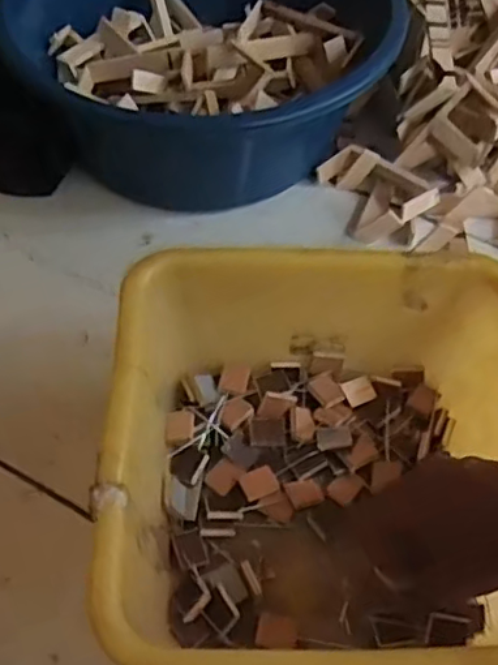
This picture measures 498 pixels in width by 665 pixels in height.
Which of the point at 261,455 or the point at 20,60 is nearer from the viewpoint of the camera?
the point at 261,455

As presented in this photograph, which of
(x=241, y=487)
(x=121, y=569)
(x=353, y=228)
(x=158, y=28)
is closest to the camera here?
(x=121, y=569)

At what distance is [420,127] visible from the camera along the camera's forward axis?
0.688m

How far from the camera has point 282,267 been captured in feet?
1.660

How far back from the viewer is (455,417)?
54.8cm

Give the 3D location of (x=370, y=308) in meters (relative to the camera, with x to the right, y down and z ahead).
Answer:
(0.087, -0.017, 0.537)

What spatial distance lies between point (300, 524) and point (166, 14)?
21.42 inches

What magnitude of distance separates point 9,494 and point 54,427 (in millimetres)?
59

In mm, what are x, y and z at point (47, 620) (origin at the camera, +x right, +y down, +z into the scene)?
(-130, 185, 475)

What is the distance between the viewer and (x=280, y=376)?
1.823 ft

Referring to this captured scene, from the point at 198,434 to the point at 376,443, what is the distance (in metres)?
0.127

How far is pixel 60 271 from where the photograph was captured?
64.1 centimetres

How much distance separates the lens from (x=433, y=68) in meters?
0.666

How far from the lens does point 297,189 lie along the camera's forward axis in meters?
0.715

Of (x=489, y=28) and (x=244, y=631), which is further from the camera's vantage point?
(x=489, y=28)

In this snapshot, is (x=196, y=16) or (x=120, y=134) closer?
(x=120, y=134)

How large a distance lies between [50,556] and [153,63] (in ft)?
1.509

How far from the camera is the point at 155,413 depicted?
48.5 centimetres

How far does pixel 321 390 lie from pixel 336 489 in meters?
0.076

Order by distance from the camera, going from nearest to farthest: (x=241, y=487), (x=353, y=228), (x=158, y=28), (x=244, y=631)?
(x=244, y=631)
(x=241, y=487)
(x=353, y=228)
(x=158, y=28)

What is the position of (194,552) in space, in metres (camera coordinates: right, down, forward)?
(-0.036, 0.146, 0.491)

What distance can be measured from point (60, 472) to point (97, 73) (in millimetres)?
395

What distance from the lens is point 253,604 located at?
1.564 ft
